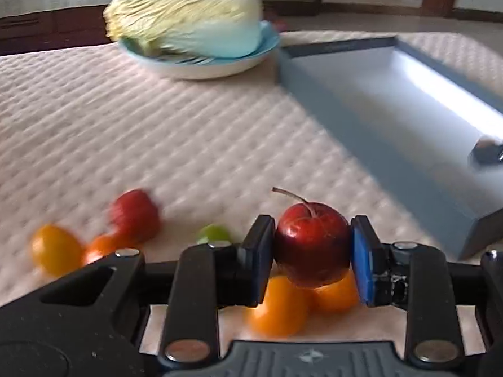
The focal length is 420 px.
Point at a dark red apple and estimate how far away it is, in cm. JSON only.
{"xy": [312, 251], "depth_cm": 13.8}
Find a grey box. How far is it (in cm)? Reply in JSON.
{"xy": [371, 135], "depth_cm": 33.2}
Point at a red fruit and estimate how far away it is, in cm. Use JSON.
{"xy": [135, 215], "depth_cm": 24.2}
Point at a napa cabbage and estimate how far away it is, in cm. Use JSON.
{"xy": [188, 31], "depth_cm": 46.6}
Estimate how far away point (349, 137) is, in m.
0.37
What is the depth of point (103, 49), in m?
0.51
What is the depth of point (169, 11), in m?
0.46
